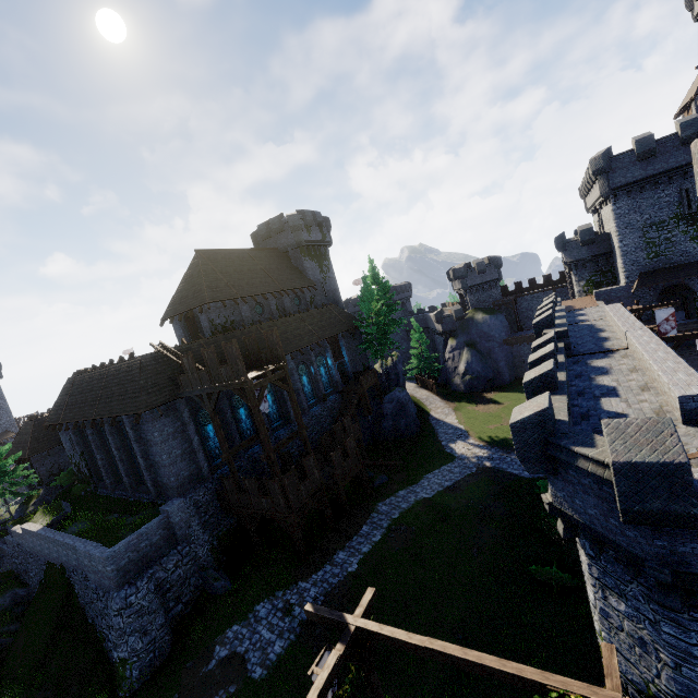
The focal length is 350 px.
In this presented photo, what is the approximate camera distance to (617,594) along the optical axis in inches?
422

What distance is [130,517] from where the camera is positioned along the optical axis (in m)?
21.1

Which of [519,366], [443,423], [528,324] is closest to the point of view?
[443,423]

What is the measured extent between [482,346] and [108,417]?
44695 mm

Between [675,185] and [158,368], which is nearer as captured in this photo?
[158,368]

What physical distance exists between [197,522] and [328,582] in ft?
28.8

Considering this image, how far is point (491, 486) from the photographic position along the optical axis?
26.9 metres

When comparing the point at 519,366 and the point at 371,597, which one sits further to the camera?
the point at 519,366

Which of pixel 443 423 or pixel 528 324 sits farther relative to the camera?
pixel 528 324

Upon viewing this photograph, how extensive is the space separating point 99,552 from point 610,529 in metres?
22.3

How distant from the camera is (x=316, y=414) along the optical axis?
33.0m

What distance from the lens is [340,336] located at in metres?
38.9

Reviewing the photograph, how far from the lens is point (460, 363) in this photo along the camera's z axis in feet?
168

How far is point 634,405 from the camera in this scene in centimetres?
1334

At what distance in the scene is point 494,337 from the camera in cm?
4966

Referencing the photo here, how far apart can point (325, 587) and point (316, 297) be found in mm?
30559

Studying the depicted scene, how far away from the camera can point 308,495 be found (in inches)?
826

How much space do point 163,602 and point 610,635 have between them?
20.0m

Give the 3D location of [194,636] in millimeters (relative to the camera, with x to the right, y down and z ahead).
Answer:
(-7655, 14256, 17312)

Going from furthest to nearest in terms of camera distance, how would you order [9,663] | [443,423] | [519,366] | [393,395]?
[519,366] > [443,423] > [393,395] > [9,663]

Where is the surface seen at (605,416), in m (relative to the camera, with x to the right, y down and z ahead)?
(9.66, 2.52, 13.12)

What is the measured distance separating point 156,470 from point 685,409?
26159 mm

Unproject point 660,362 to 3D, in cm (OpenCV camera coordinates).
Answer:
(1247, 55, 1398)
